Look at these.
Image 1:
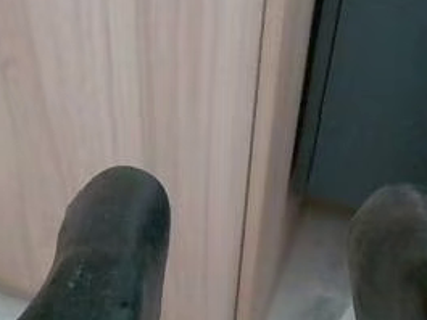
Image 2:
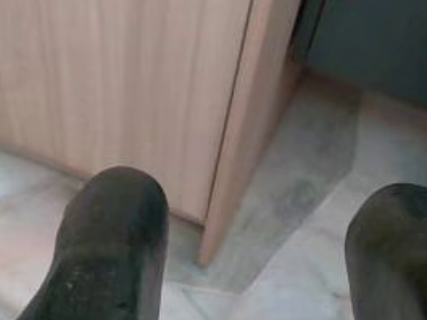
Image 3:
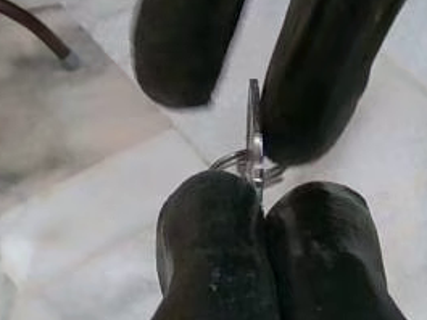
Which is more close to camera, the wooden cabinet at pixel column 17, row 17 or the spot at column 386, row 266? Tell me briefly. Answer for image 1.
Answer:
The spot at column 386, row 266 is nearer the lens.
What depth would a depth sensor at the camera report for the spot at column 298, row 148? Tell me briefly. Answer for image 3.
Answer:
Approximately 91 mm.
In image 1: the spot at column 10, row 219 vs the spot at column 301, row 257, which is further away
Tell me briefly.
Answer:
the spot at column 301, row 257
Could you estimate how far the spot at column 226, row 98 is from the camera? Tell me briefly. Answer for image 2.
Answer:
I'd say 599 mm.
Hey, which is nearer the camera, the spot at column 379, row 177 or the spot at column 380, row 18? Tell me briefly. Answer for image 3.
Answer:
The spot at column 380, row 18 is closer to the camera.
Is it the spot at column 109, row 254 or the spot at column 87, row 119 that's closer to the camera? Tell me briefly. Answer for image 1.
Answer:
The spot at column 109, row 254 is nearer.
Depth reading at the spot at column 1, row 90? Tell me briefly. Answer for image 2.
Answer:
Roughly 711 mm.
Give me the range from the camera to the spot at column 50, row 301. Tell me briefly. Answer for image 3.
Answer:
Roughly 818 mm.
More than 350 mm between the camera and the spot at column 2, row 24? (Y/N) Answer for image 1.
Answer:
Y
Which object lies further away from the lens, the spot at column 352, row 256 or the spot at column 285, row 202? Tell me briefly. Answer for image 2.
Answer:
The more distant is the spot at column 285, row 202.
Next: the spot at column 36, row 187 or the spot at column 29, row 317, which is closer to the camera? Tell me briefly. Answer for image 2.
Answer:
The spot at column 29, row 317, I think.
